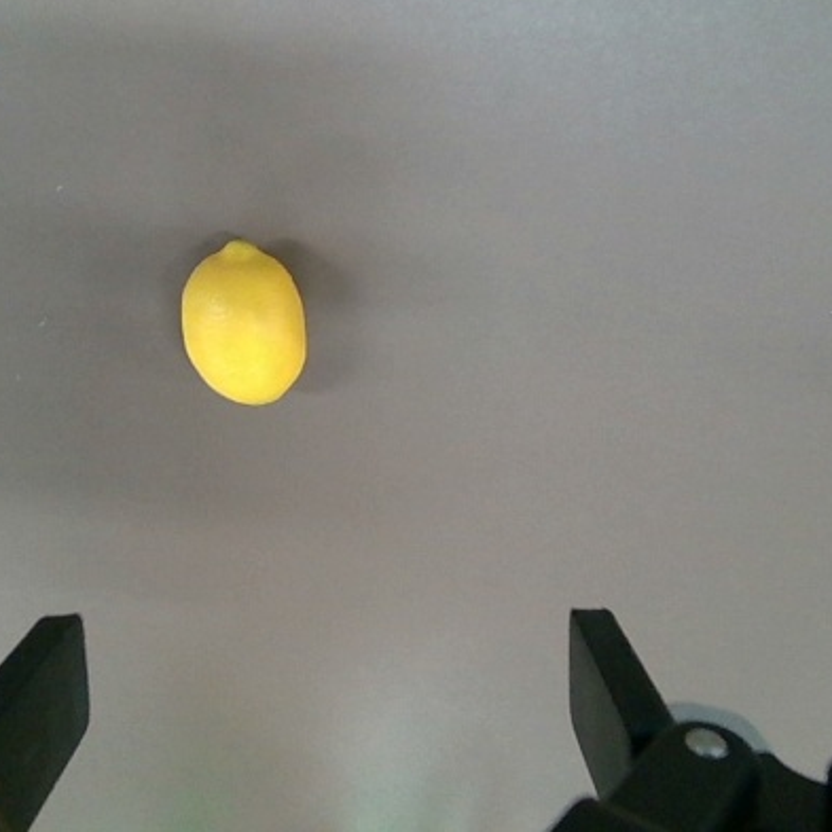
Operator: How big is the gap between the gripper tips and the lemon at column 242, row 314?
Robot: ~268 mm
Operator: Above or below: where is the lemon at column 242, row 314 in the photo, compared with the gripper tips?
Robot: above
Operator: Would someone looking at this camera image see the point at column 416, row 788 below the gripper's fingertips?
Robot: yes
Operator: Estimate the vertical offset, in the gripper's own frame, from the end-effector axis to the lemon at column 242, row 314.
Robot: 37 mm up
